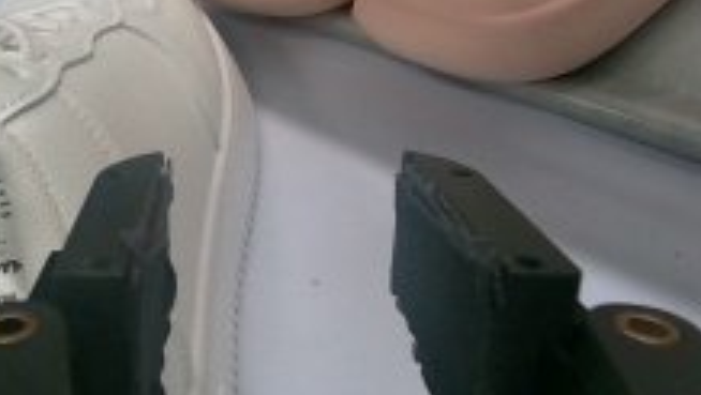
Of the spot at (522, 261) and the spot at (339, 4), the one in front from the camera's view is the spot at (522, 261).
The distance from the camera to the spot at (680, 293) is 0.195 m.
The estimated depth of the spot at (493, 351) from the camera is 0.078 m.
The spot at (62, 114) has a depth from the camera of 0.154 m.
